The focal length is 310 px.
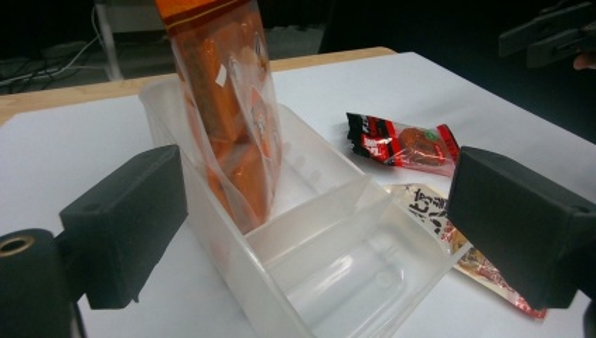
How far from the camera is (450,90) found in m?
0.57

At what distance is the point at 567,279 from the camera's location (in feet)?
0.21

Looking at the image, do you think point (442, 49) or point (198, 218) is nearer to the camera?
point (198, 218)

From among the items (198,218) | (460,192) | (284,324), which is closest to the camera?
(460,192)

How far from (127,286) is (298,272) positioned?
0.17 meters

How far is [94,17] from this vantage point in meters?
1.46

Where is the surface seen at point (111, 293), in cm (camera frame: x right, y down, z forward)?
(-3.8, 2.6, 6.2)

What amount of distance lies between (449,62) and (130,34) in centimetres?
181.4

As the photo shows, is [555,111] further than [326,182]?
Yes

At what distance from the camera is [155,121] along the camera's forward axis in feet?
0.70

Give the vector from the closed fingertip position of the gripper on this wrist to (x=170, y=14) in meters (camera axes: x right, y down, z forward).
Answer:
(-0.059, -0.062, 0.007)

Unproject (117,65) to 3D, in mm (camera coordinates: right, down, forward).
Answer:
(-918, -528, 1541)

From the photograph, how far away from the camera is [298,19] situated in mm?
2597

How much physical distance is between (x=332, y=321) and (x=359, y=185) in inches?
4.20

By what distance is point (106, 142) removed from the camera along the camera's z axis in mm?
312

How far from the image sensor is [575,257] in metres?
0.06

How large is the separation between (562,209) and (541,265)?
1.4 cm

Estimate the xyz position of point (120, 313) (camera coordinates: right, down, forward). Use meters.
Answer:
(-0.117, 0.094, 0.198)

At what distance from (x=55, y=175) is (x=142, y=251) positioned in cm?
27.2

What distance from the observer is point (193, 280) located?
0.732 feet

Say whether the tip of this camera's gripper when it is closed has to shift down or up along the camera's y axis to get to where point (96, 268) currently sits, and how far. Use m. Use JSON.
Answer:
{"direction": "down", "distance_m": 0.018}

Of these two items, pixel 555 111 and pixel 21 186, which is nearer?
pixel 21 186

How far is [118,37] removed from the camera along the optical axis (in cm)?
183.2

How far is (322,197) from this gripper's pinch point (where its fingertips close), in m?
0.12

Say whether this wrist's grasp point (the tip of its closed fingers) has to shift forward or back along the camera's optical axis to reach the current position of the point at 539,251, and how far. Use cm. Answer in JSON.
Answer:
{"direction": "back", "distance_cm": 4.4}

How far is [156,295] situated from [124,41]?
6.866 feet

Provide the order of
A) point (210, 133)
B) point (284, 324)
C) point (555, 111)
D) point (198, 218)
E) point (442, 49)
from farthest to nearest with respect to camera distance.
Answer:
point (442, 49) > point (555, 111) > point (198, 218) > point (210, 133) > point (284, 324)
